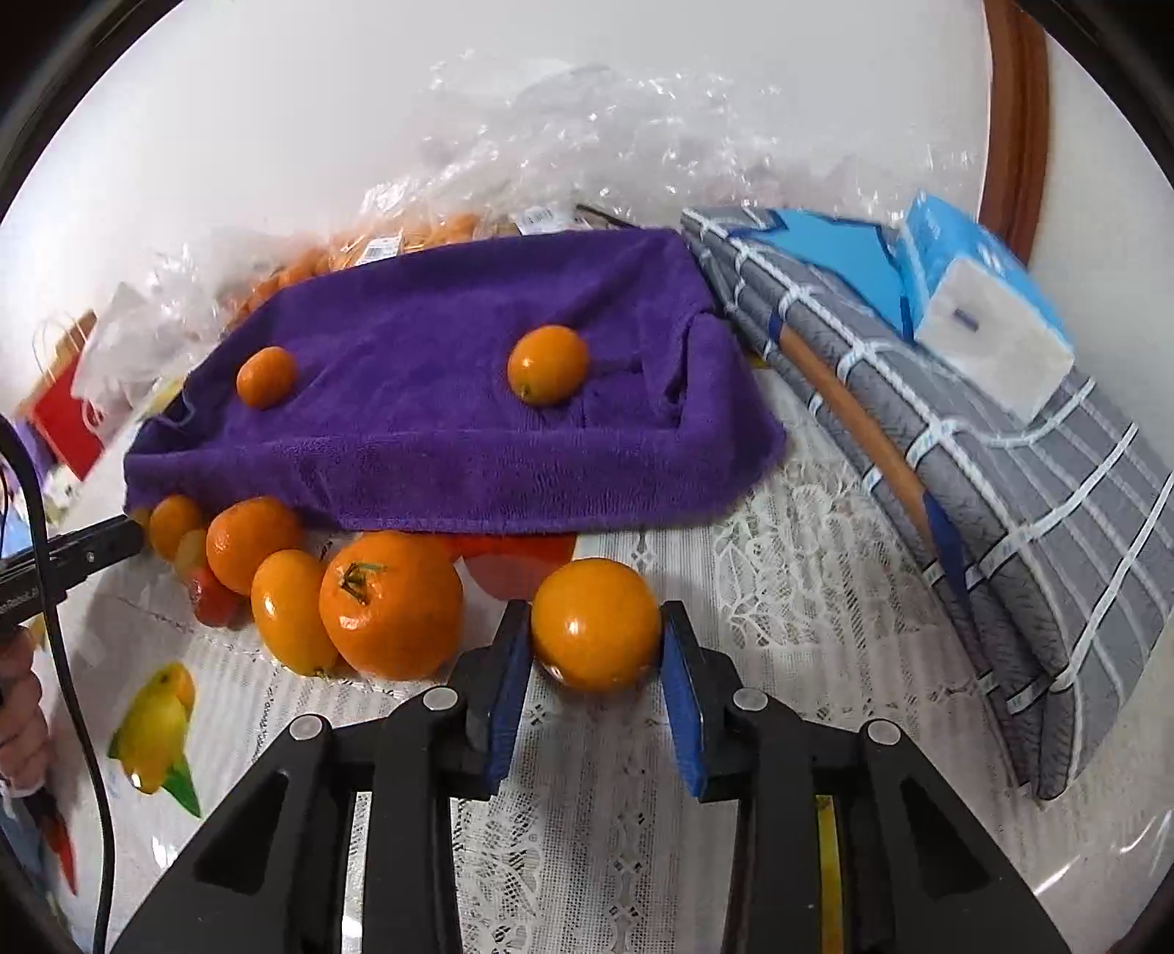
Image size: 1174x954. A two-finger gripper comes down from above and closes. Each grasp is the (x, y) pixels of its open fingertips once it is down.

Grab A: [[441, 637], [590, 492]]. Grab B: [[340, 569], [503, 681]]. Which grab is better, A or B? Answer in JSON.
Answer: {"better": "B", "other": "finger_hits_object"}

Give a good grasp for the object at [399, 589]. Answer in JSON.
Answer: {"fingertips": [[339, 695], [481, 545]]}

